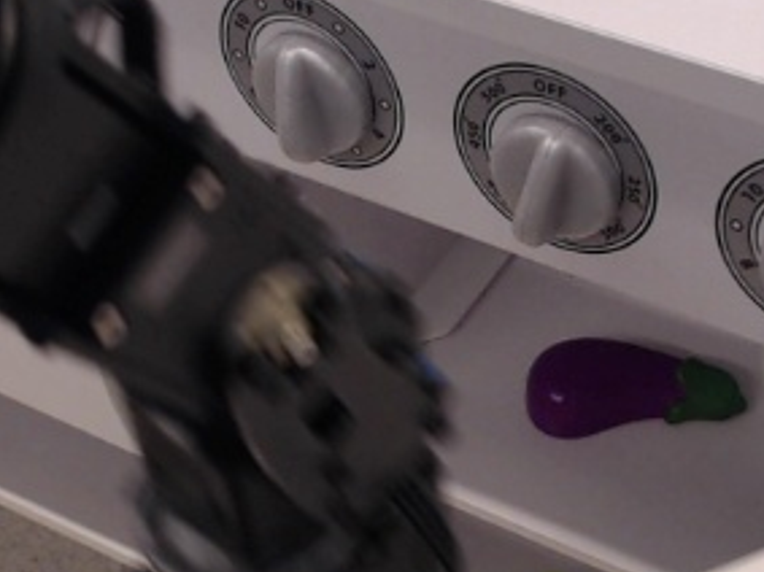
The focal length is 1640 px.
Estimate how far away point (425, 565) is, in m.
0.33
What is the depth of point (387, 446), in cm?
28.1
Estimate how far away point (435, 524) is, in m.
0.32
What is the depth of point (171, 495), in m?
0.29
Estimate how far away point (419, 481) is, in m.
0.30
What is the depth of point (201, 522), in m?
0.29
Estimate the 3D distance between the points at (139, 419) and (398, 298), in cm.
4.9
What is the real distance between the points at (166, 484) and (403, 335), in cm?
4.9
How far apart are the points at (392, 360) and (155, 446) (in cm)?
4.3
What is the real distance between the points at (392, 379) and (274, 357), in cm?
3.5
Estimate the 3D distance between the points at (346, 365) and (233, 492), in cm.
3.1
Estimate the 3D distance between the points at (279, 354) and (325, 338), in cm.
0.8
